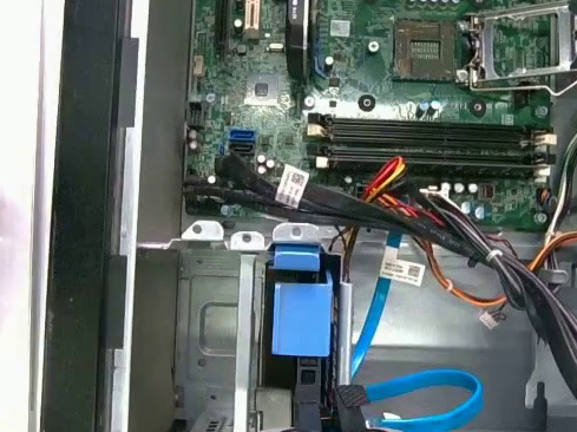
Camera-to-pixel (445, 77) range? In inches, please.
12.5
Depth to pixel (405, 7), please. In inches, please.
12.7
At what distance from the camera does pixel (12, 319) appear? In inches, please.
13.2
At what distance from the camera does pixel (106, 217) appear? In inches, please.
6.2
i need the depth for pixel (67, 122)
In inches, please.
6.3
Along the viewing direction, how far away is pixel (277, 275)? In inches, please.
6.9
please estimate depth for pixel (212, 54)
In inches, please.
12.7
